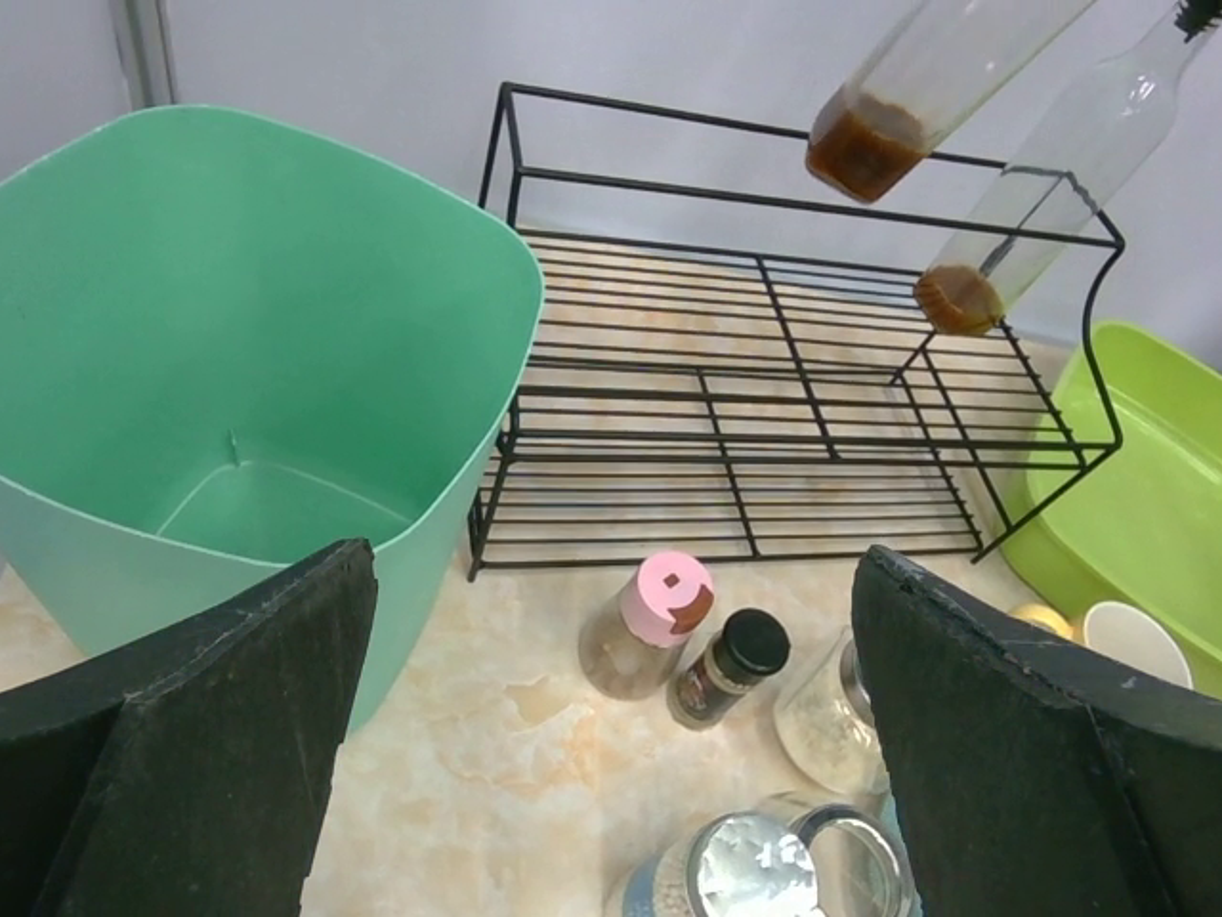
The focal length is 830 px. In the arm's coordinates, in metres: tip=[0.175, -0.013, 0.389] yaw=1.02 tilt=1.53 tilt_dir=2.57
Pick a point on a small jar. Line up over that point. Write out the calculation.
Small jar: at (741, 660)
Going straight down, the gripper lands at: (419, 911)
Offset right in the image ≈ 0.154 m
Offset up in the image ≈ 0.117 m
Image right, in the arm's axes = (cos(yaw), sin(yaw)) = (cos(1.02), sin(1.02)) = (0.523, 0.852)
Image up, in the arm's axes = (-sin(yaw), cos(yaw)) = (-0.852, 0.523)
Move = offset right × image right + offset up × image up = 0.154 × (0.523, 0.852) + 0.117 × (-0.852, 0.523) = (-0.019, 0.192) m
Target = tip + move = (0.175, -0.013) + (-0.019, 0.192) = (0.156, 0.179) m
Length of the move = √((-0.019)² + 0.192²) = 0.193 m
Lined up to begin with (within 0.02 m)? 0.193 ≥ 0.02, so no
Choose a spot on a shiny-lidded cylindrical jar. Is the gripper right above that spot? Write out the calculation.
Shiny-lidded cylindrical jar: at (825, 707)
Going straight down, the gripper lands at: (419, 911)
Offset right in the image ≈ 0.215 m
Offset up in the image ≈ 0.104 m
Image right, in the arm's axes = (cos(yaw), sin(yaw)) = (cos(1.02), sin(1.02)) = (0.523, 0.852)
Image up, in the arm's axes = (-sin(yaw), cos(yaw)) = (-0.852, 0.523)
Move = offset right × image right + offset up × image up = 0.215 × (0.523, 0.852) + 0.104 × (-0.852, 0.523) = (0.024, 0.238) m
Target = tip + move = (0.175, -0.013) + (0.024, 0.238) = (0.199, 0.225) m
Length of the move = √(0.024² + 0.238²) = 0.239 m
Lined up (within 0.02 m)? 0.239 ≥ 0.02, so no
